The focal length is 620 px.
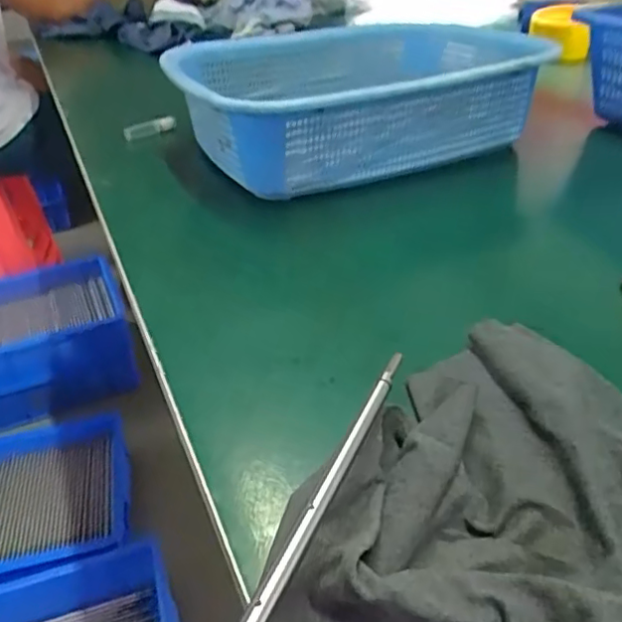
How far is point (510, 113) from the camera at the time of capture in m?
0.558

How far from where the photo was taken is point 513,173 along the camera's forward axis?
62.1cm

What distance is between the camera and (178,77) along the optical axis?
502mm

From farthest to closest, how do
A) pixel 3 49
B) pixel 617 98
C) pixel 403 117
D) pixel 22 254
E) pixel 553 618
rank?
pixel 22 254, pixel 3 49, pixel 617 98, pixel 403 117, pixel 553 618

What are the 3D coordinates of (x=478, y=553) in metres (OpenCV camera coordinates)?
(0.063, 0.092, 0.235)

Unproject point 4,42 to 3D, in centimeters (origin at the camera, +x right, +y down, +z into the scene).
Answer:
(-55.4, -48.6, 112.0)

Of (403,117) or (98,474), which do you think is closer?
(403,117)

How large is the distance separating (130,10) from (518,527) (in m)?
0.957

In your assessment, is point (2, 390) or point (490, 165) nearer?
point (490, 165)

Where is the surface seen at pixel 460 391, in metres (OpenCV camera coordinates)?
(0.072, 0.039, 0.298)

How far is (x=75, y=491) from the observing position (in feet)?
3.732

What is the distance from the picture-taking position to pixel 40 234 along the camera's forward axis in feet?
4.762

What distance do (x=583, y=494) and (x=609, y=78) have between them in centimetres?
47.9

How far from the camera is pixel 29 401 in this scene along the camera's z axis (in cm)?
117.4

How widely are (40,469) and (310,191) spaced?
0.879m

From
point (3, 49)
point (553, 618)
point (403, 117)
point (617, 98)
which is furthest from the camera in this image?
point (3, 49)

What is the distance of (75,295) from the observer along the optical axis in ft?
4.404

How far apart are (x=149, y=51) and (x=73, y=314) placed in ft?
2.094

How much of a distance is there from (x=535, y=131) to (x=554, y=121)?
0.025 metres

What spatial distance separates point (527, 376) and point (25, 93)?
1181mm

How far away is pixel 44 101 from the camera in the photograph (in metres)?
1.184

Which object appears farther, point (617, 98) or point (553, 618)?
point (617, 98)

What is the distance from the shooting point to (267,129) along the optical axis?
1.507 feet
